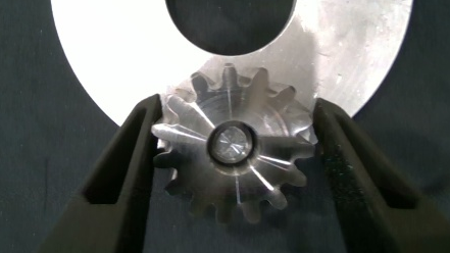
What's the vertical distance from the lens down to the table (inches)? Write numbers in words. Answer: Five inches
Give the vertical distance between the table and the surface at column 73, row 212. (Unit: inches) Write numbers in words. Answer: Three inches
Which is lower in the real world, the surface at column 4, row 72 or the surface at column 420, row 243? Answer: The surface at column 4, row 72
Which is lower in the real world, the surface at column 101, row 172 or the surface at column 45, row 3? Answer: The surface at column 45, row 3
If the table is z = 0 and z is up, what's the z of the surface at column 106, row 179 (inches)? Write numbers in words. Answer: Two inches
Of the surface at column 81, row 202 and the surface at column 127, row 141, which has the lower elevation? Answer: The surface at column 127, row 141
